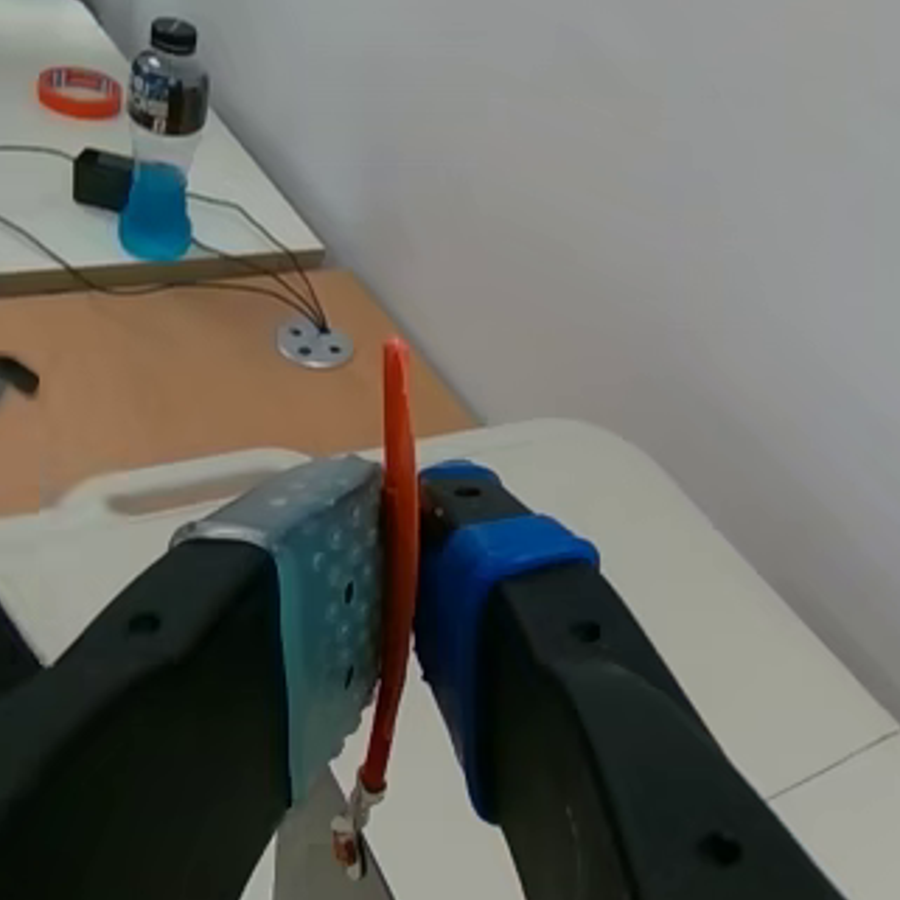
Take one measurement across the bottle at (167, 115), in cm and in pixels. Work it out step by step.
Physical size ~ 22.8 cm
Edge pixels: (159, 260), (174, 19)
Size in pixels = sqrt((174 - 159)**2 + (260 - 19)**2) = 241 px
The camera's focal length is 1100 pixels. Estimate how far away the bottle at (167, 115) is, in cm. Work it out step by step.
Distance from the camera = focal length * physical size / size in pixels = 1100 * 22.8 / 241 = 104.1 cm
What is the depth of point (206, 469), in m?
0.58
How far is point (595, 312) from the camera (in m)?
0.88
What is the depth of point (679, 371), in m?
0.82
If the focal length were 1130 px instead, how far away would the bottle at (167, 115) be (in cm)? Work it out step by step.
Distance from the camera = focal length * physical size / size in pixels = 1130 * 22.8 / 241 = 106.9 cm
